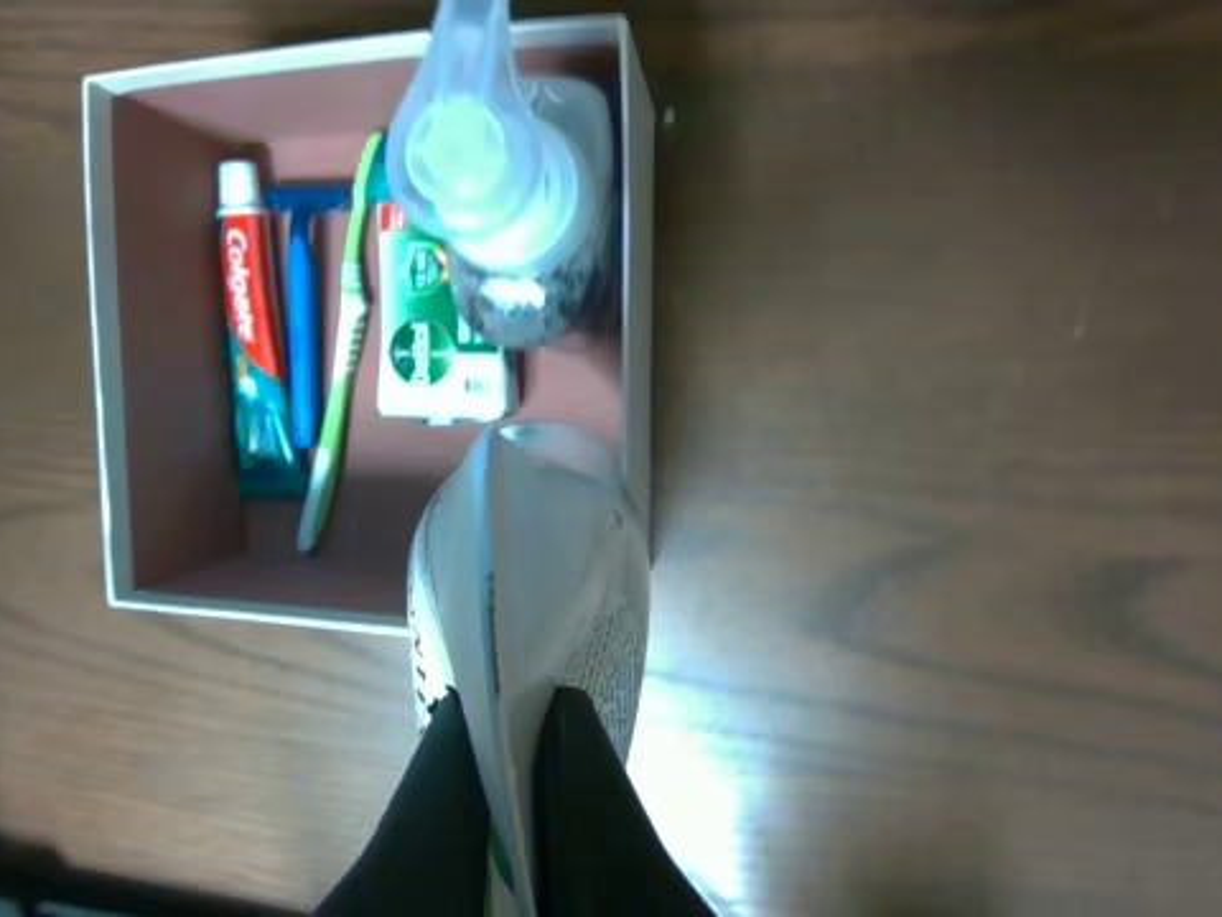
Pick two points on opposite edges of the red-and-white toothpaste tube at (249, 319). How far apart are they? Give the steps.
True size ≈ 14.6 cm
Edges: (228, 161), (273, 494)
Size in pixels = √((273 − 228)² + (494 − 161)²) = 336 px
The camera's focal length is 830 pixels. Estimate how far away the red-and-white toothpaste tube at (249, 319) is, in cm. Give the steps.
Depth = focal length × true size / size in pixels = 830 × 14.6 / 336 = 36.1 cm
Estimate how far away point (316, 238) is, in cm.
36.3
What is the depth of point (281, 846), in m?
0.406
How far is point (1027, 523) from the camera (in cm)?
30.7
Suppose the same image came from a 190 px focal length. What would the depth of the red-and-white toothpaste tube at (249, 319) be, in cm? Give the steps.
Depth = focal length × true size / size in pixels = 190 × 14.6 / 336 = 8.3 cm
